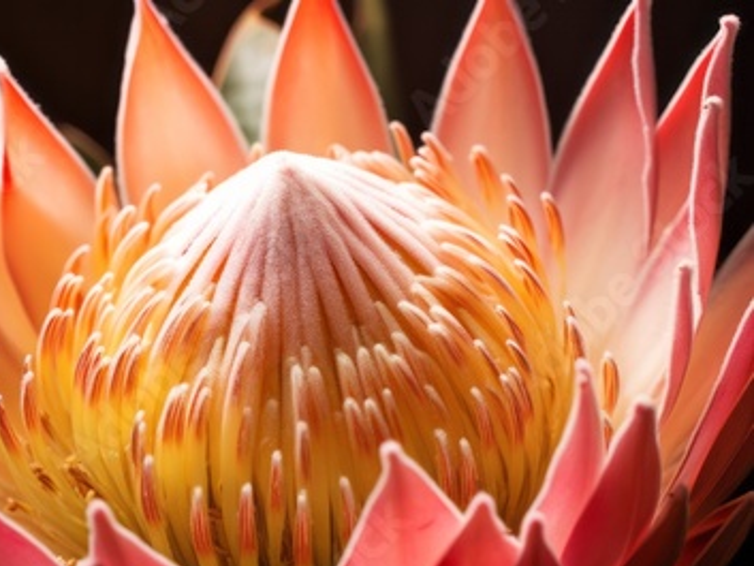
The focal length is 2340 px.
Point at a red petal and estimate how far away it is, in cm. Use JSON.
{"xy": [676, 276], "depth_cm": 30.6}
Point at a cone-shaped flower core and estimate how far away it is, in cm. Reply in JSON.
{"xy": [302, 359], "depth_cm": 30.8}
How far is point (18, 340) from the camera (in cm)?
34.7
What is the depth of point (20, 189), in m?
0.341
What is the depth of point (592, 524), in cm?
27.5
